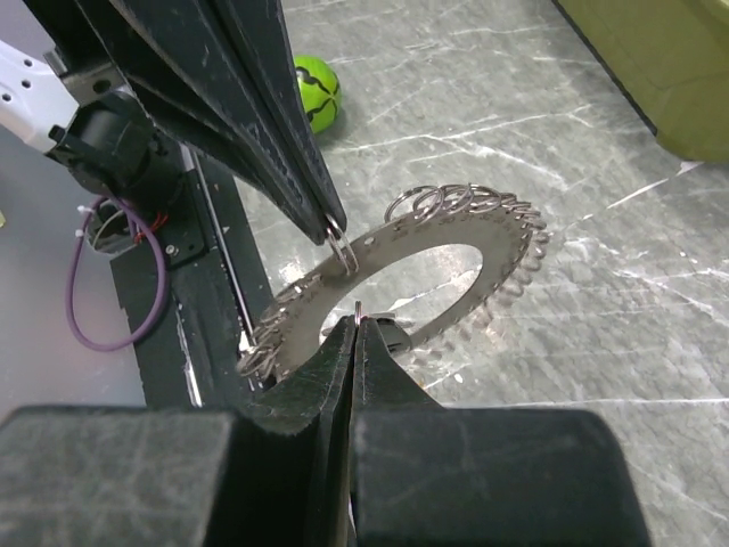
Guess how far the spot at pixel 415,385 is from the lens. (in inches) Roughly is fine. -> 4 in
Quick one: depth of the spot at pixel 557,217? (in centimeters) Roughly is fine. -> 43 cm
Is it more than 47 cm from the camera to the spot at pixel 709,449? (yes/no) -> no
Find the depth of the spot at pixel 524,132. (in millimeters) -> 467 mm
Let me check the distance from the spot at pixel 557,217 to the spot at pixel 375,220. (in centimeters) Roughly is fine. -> 18 cm
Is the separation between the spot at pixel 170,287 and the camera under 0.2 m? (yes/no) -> no
